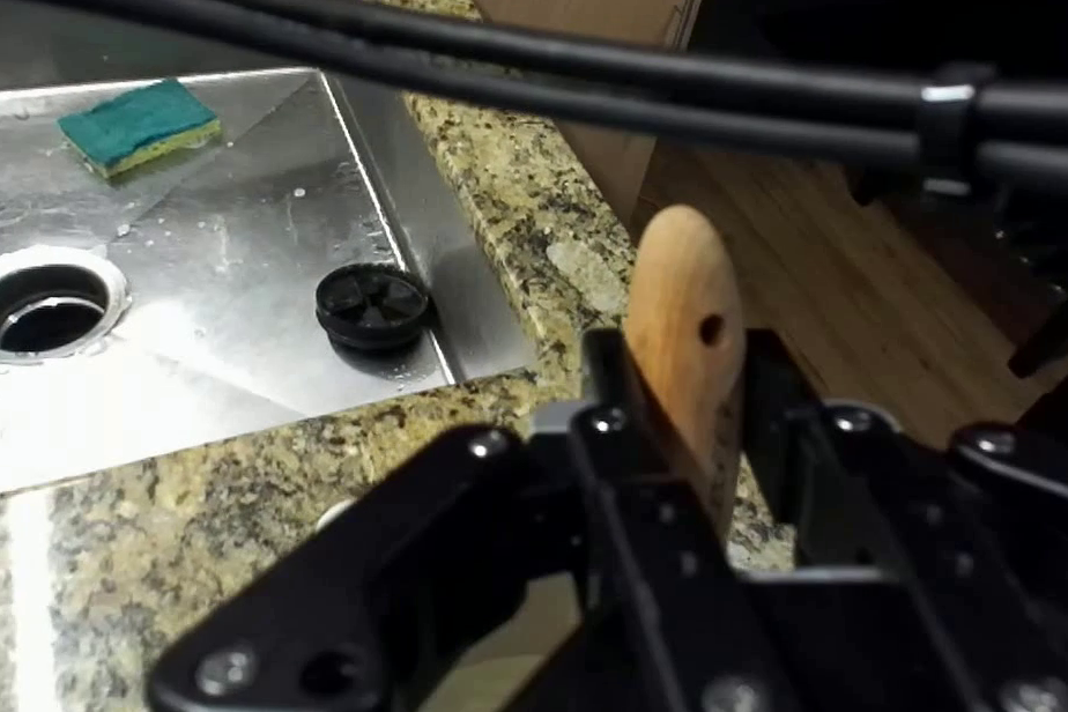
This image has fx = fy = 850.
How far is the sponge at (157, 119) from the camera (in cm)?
73.8
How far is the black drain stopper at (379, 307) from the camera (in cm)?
63.2
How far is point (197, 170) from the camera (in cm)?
74.5
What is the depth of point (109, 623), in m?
0.335
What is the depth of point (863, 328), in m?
1.752
